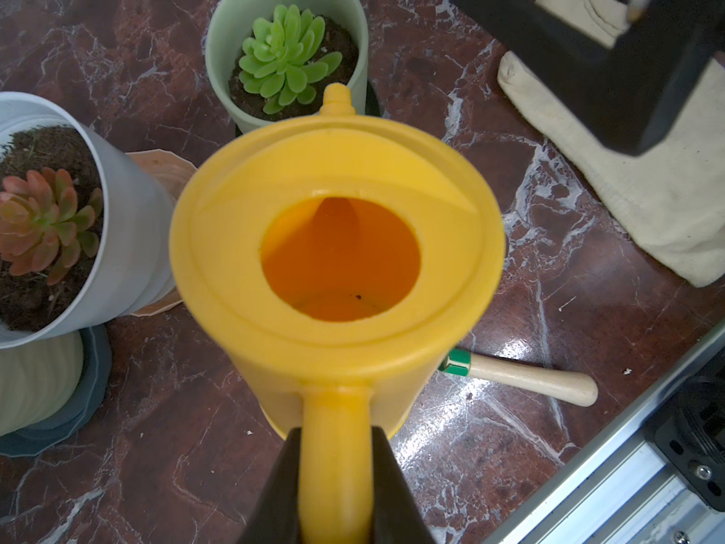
**Question:** What distance separates the spout seen at (338, 99) from the surface at (458, 319)? (in millimetres)
**Answer:** 81

**Question:** what is distance of the surface at (520, 47) to the camera
(in millimetres)
**Answer:** 91

**Question:** Tell me how far into the scene the spout seen at (338, 99) sits, measured from the camera. (in millimetres)
**Answer:** 106

**Question:** What's nearer the camera in this picture, the surface at (606, 454) or the surface at (458, 319)?
**Answer:** surface at (458, 319)

**Question:** Estimate how far from the lens the surface at (359, 195) is. (in millimetres)
**Answer:** 89

**Question:** Given the surface at (127, 395) and the surface at (348, 123), return the one farther from the camera.
**Answer:** surface at (127, 395)

**Question:** At what distance from the camera does the surface at (186, 466) appear? (in millimetres)
**Answer:** 252

**Question:** Distance of the surface at (606, 454) relative to the surface at (348, 123)? (in millimetres)
**Answer:** 311

